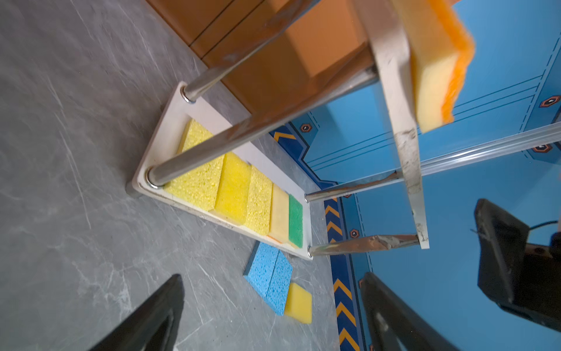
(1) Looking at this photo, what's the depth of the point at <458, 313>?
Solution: Around 636 millimeters.
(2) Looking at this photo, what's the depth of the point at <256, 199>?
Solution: Around 403 millimeters.
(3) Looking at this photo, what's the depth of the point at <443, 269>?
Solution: Around 701 millimeters.
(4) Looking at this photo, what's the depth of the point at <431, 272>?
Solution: Around 715 millimeters.
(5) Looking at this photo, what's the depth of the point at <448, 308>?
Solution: Around 654 millimeters.
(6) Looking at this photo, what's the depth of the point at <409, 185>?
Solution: Around 217 millimeters.
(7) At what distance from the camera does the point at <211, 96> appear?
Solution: Approximately 502 millimeters.
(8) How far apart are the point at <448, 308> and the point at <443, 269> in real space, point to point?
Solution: Best guess: 114 millimeters.
